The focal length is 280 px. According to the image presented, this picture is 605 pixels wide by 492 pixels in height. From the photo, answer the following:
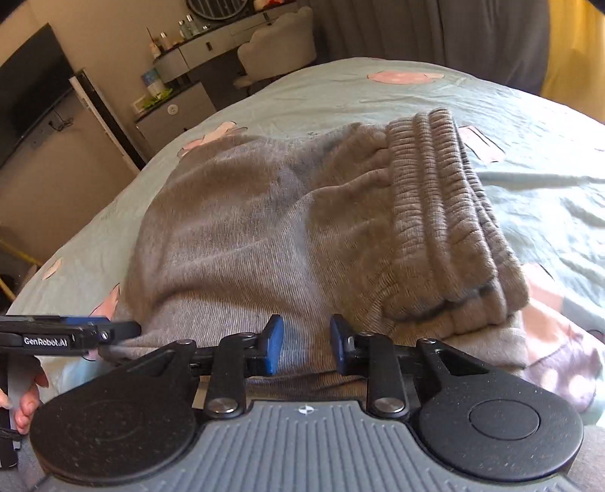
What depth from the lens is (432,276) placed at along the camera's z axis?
0.121 meters

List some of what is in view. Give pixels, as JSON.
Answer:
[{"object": "grey pants", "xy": [264, 235]}]

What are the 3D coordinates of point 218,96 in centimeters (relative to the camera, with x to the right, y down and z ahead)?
(-49.7, -92.2, 138.6)

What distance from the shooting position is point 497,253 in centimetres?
11.4

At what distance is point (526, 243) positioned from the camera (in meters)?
0.189

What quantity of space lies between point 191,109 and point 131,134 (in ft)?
1.435

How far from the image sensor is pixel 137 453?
37 millimetres

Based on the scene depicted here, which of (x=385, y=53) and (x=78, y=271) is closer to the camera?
(x=78, y=271)

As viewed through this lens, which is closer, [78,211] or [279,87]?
[279,87]

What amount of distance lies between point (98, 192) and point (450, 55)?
84.50 inches

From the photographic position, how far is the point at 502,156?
262 millimetres

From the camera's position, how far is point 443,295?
0.117m

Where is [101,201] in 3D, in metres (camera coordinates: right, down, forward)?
(-1.401, -0.387, 1.553)

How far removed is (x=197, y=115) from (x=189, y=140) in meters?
0.956

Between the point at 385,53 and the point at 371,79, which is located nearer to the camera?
the point at 371,79

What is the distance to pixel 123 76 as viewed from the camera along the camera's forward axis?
118.9 cm

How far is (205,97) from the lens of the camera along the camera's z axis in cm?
128.3

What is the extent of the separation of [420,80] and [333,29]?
1.242m
